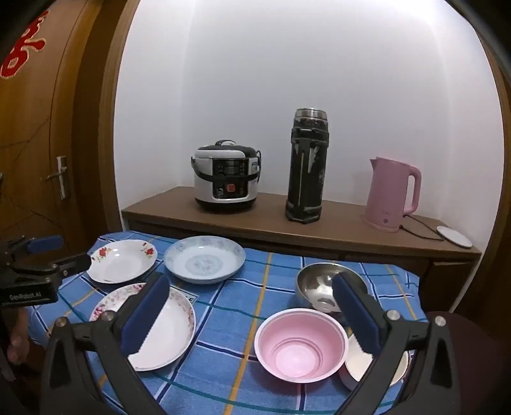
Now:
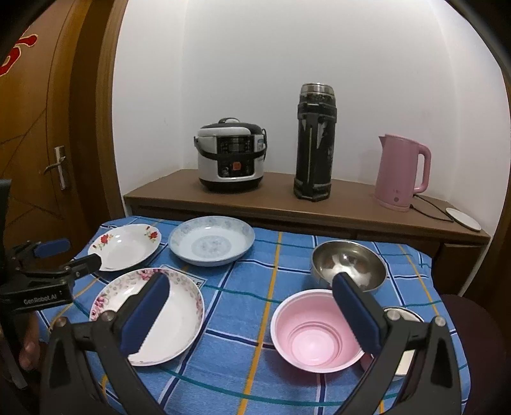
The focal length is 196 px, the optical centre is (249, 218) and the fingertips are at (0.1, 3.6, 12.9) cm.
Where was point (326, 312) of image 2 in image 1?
[309, 329]
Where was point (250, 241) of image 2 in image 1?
[241, 261]
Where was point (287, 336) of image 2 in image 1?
[271, 350]
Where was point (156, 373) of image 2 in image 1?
[149, 379]
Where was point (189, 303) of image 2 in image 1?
[182, 316]
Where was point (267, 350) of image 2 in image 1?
[252, 361]
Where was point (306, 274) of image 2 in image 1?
[292, 293]
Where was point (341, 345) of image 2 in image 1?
[322, 359]
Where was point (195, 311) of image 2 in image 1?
[187, 324]
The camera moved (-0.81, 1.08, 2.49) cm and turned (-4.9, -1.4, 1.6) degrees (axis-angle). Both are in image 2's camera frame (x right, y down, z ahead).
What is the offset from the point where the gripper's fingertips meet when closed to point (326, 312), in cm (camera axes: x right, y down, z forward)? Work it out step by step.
Same point in image 1: (309, 329)
Lens distortion: too large to triangulate
Estimated depth ~ 22.6 cm
Right of the camera ~ 10.3 cm
Down from the camera ~ 12.6 cm
From the fingertips = (right, down, depth) - fingertips = (10.3, 12.6, 22.6) - (0.1, 3.6, 12.9) = (10.2, 9.0, 9.7) cm
Would the fingertips close on that exact spot? no
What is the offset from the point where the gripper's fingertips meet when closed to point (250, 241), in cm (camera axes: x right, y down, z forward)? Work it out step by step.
Same point in image 1: (241, 261)
Lens distortion: small
Corrected for the turn = (241, 261) rotated by (4.9, 1.4, -1.6) degrees = (247, 244)
Shift in x = 247 - 250 = -3 px, too small to triangulate
Estimated depth ~ 38.6 cm
Right of the camera = (x - centre x) * depth / focal length = (250 - 249) * 38.6 / 196 = 0.2 cm
Down from the camera = (y - centre y) * depth / focal length = (241 - 218) * 38.6 / 196 = 4.5 cm
From the fingertips = (right, down, depth) - fingertips = (0.2, 4.5, 38.6) - (0.1, 3.6, 12.9) = (0.1, 0.9, 25.7) cm
Would the fingertips close on that exact spot? no
